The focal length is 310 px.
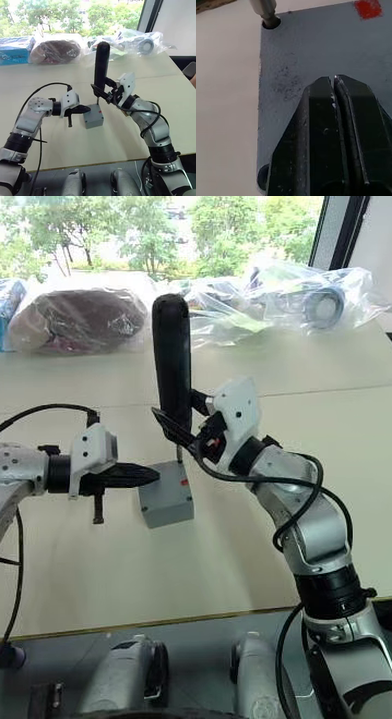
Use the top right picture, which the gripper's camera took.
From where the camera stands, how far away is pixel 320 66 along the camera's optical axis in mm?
110

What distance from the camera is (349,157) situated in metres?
0.068

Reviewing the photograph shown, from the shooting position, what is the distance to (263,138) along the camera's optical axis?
0.100m

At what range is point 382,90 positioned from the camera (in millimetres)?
106

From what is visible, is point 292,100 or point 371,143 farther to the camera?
point 292,100

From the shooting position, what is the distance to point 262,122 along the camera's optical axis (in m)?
0.103

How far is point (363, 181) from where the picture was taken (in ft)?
0.200

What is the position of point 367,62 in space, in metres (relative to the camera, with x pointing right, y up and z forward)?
(0.027, 0.013, 0.112)

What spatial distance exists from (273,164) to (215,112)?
12.1 cm

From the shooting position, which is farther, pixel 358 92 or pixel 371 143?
pixel 358 92

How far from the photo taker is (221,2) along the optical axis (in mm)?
219

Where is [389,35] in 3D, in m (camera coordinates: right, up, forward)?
(0.036, 0.024, 0.115)

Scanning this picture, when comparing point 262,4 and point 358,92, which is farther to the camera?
point 262,4

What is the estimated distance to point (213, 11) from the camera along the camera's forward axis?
0.721ft

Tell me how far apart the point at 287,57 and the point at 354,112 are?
48 millimetres

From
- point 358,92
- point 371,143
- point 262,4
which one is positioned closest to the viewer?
point 371,143

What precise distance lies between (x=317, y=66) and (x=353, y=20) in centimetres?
2.7

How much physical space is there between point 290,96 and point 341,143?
1.64 inches

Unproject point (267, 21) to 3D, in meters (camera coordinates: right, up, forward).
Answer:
(-0.011, 0.031, 0.124)

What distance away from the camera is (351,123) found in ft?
0.244

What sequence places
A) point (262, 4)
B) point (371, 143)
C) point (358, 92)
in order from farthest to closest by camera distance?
point (262, 4) → point (358, 92) → point (371, 143)

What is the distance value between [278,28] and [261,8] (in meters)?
0.012
